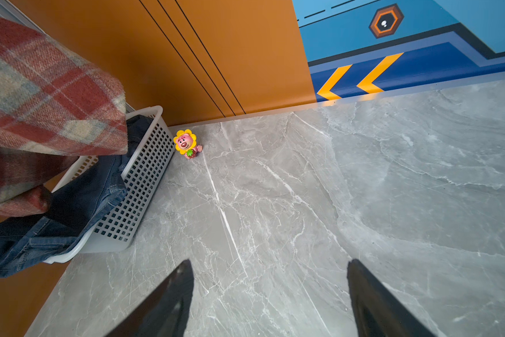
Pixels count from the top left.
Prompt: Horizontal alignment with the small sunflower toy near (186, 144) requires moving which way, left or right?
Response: Going by the photo, left.

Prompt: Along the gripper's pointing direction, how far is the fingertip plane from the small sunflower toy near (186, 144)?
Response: The small sunflower toy near (186, 144): 0.379 meters.

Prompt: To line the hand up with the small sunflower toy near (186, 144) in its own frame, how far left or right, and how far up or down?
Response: The gripper should go 0.198 meters to the left and 0.097 meters down.

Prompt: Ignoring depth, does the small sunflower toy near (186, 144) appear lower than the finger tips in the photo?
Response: No.

